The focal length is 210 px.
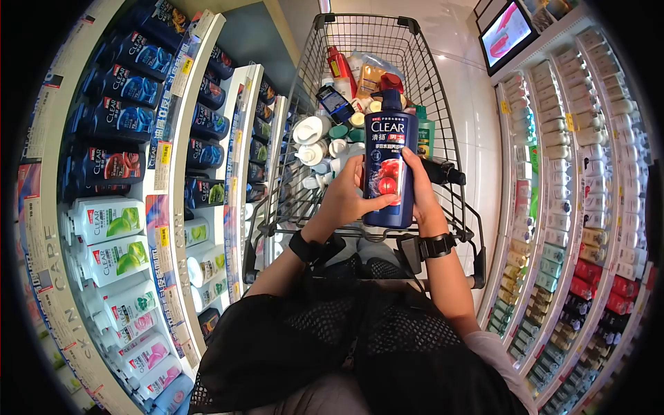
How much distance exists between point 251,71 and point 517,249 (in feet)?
5.849

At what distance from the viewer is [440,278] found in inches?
12.73

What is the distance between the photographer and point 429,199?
313mm

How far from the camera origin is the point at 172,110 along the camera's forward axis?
0.298m

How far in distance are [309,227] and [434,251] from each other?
0.676 feet

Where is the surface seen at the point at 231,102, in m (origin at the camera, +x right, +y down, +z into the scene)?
(-0.378, -0.386, 0.598)

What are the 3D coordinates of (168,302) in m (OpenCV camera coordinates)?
(-0.371, 0.194, 0.319)

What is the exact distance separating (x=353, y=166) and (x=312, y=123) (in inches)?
10.35

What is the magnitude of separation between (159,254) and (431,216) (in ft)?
1.707

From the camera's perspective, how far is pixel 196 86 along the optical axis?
32.2 centimetres

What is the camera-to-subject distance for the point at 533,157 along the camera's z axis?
1.046 m

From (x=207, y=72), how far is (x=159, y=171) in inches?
17.83

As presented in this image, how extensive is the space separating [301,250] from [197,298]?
433 mm

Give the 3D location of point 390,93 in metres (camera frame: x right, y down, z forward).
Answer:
(0.086, -0.203, 0.312)

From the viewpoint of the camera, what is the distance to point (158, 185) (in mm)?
299

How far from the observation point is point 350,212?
0.313 m

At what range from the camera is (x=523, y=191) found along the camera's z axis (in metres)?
1.042

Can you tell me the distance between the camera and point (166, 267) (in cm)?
32.4
